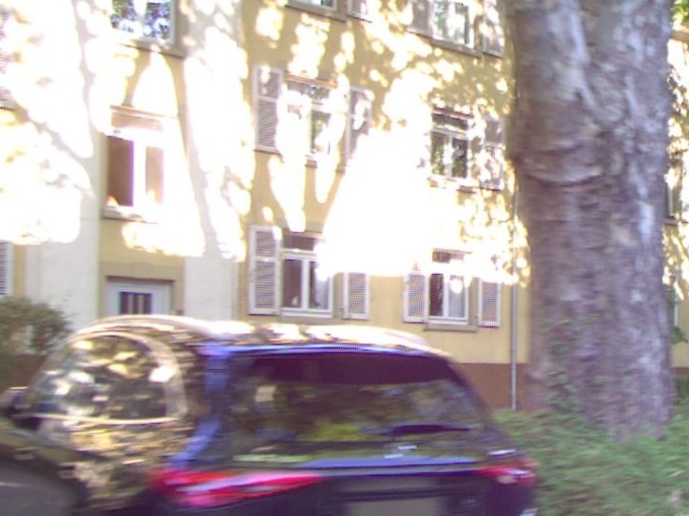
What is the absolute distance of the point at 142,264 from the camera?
17920mm

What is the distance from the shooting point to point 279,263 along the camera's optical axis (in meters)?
23.4

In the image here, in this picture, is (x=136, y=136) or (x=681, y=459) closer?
(x=681, y=459)

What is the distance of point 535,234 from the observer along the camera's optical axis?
704 centimetres

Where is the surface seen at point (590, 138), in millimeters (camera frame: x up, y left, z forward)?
(765, -1630, 6623)

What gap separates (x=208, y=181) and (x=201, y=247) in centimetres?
113

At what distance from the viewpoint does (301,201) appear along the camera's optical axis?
19.8 m

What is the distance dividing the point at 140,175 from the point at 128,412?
56.1 ft

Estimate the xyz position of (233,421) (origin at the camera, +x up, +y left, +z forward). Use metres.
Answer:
(-0.58, 0.40, 3.78)

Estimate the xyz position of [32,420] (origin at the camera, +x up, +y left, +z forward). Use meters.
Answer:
(-0.88, 1.71, 5.84)

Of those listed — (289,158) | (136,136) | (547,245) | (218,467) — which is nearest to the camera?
(218,467)

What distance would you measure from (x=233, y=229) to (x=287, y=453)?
15.3m

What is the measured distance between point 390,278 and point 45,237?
6791 mm

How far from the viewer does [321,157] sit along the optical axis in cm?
2001

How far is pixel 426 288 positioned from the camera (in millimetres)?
21140

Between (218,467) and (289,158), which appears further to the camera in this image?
(289,158)

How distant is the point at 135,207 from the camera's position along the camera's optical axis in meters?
18.1

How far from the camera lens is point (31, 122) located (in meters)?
17.3

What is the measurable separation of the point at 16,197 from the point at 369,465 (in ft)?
47.2

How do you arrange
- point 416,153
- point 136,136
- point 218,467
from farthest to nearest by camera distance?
point 416,153 → point 136,136 → point 218,467

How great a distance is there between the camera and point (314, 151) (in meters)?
20.2

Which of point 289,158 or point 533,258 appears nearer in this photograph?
point 533,258

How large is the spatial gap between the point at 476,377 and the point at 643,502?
1812mm
